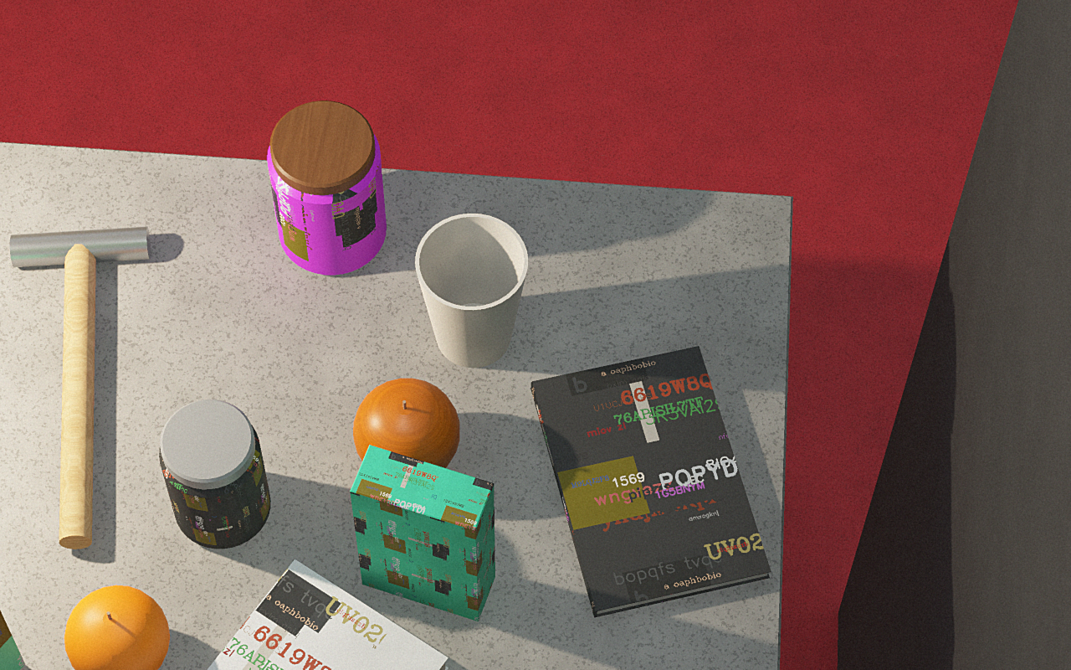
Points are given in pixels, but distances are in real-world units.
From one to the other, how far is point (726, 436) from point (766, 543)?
9.1 cm

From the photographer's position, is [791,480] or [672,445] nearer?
[672,445]

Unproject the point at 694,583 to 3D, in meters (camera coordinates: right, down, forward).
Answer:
(0.120, 0.187, 1.835)

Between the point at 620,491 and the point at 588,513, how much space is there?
0.103ft

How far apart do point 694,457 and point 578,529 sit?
10.9 cm

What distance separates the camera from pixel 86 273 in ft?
6.404

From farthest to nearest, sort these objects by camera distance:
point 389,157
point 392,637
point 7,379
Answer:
point 389,157 > point 7,379 > point 392,637

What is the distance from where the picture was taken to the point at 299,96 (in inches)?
123.38

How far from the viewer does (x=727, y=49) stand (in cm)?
317.6

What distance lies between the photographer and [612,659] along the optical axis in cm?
181.7

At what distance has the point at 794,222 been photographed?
3045 millimetres

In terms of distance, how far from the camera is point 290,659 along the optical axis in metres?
1.792

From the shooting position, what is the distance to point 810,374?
2938mm

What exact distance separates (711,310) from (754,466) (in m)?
0.144

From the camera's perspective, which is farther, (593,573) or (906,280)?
(906,280)

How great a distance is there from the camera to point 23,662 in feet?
5.928

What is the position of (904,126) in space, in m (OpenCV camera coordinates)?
(0.475, -0.268, 3.119)
